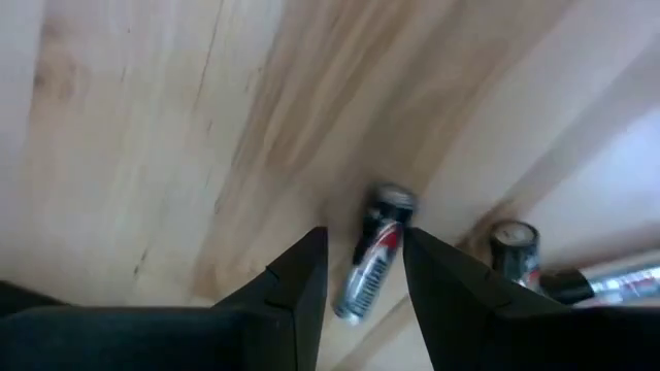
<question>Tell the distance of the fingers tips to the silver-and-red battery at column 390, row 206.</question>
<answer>Approximately 1.8 centimetres.</answer>
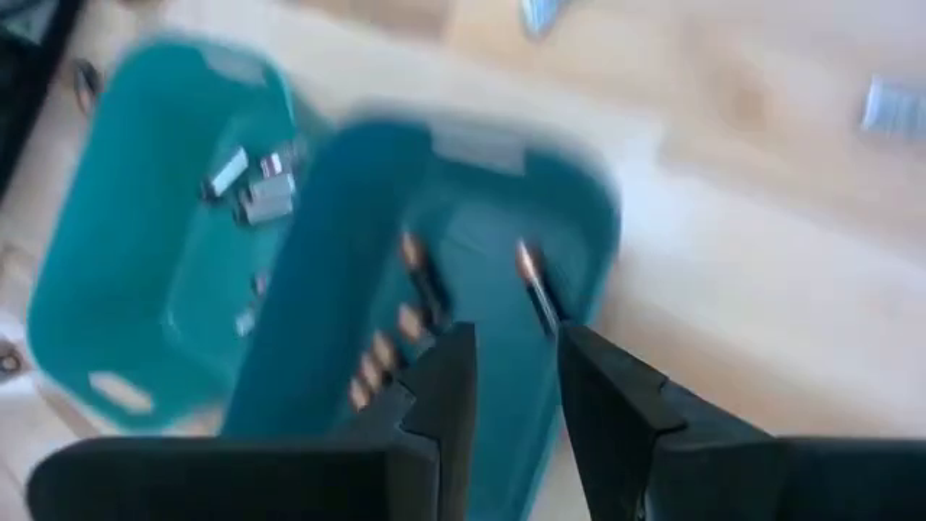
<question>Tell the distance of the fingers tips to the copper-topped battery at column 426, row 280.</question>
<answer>Approximately 16.2 centimetres.</answer>
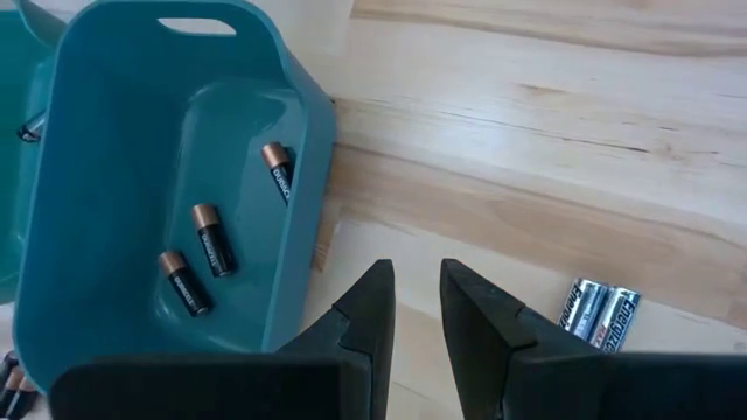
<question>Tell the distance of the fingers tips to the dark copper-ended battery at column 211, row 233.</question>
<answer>Approximately 18.1 centimetres.</answer>
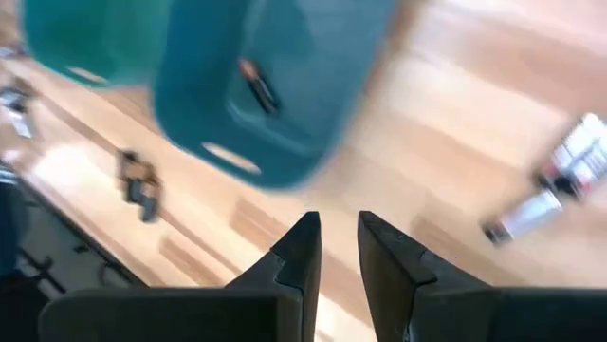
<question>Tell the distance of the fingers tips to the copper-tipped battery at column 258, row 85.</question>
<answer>Approximately 19.4 centimetres.</answer>
